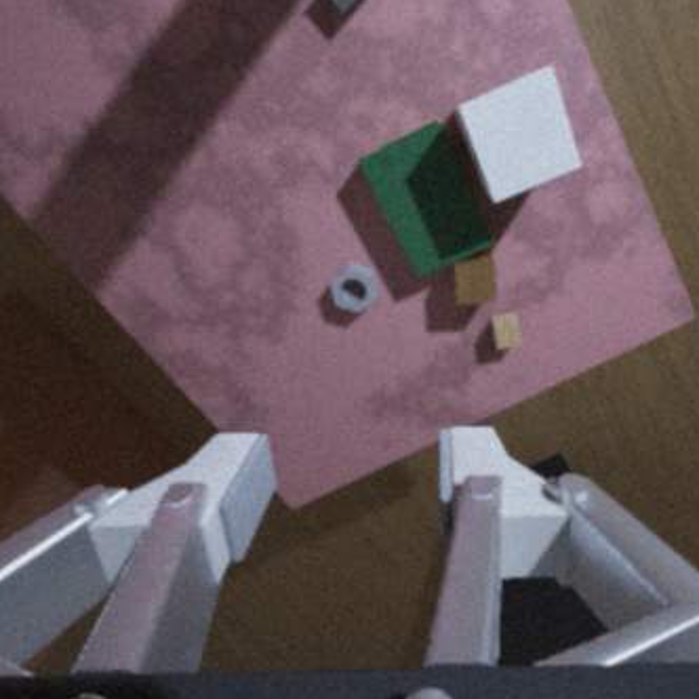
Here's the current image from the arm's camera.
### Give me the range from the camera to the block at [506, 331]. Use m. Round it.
About 0.40 m

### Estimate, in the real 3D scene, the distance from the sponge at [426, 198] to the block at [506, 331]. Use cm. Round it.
About 15 cm

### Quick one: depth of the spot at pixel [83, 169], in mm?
About 426 mm

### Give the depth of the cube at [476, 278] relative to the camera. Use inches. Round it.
About 15 in

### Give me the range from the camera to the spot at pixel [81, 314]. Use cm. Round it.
About 166 cm

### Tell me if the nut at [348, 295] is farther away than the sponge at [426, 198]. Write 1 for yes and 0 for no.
1

